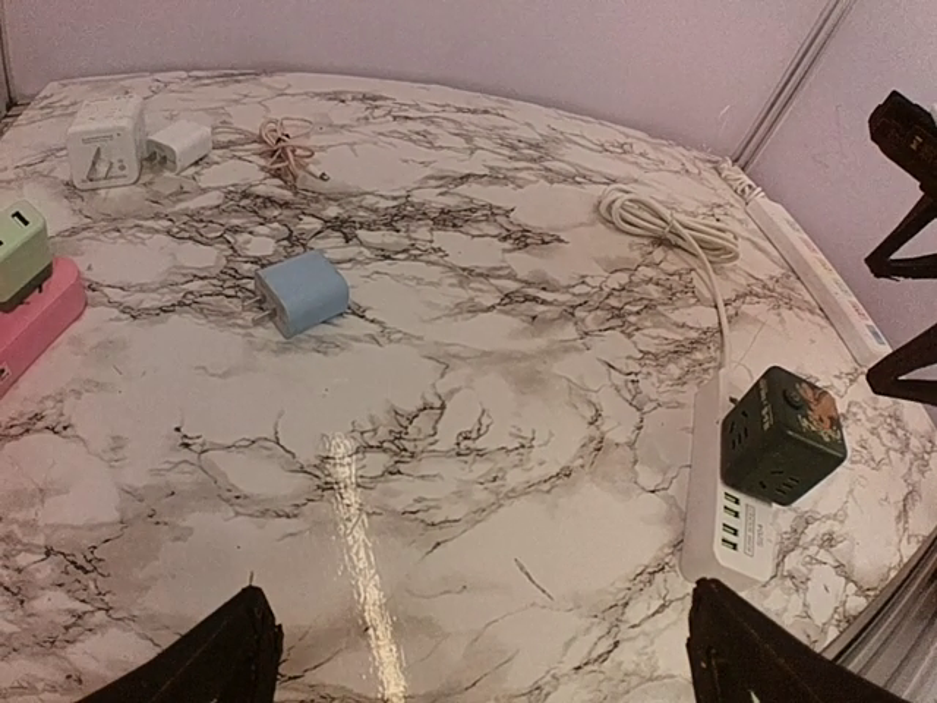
(1) I want to add a text label beside the dark green cube adapter @ (x=782, y=432) on its side facing the gripper. Should it go to the left or right of the dark green cube adapter @ (x=782, y=432)? Answer in JSON.
Solution: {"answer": "left"}
(2) Is the pink socket block @ (x=47, y=314) closer to the image's left edge than to its right edge? Answer in JSON.
Solution: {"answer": "yes"}
(3) If a robot asked for the item further left, in the camera's view, chose wrongly, which did it take, the small blue adapter @ (x=300, y=292) or the white USB socket block @ (x=106, y=139)? Answer in JSON.
Solution: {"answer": "the small blue adapter"}
(4) When the wrist drifts right in the image from above the white USB socket block @ (x=106, y=139), is it going toward or away from the dark green cube adapter @ (x=782, y=432)? Answer in JSON.
Solution: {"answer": "toward"}
(5) Which is nearer the left edge of the frame, the small blue adapter @ (x=300, y=292) or the pink socket block @ (x=47, y=314)? Answer in JSON.
Solution: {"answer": "the pink socket block"}
